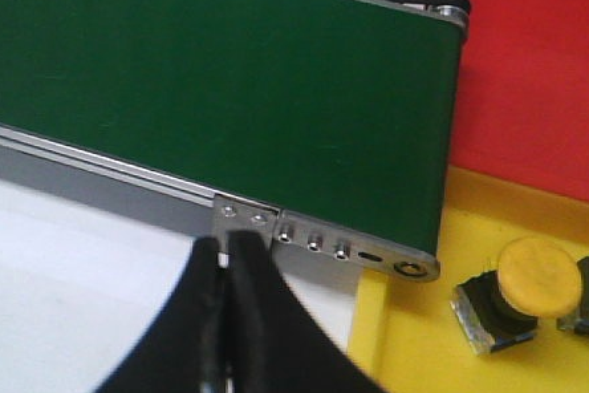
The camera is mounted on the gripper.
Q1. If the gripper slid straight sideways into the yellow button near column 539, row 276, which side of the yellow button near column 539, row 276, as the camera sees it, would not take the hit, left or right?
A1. Right

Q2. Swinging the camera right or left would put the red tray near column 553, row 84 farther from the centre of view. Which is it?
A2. Left

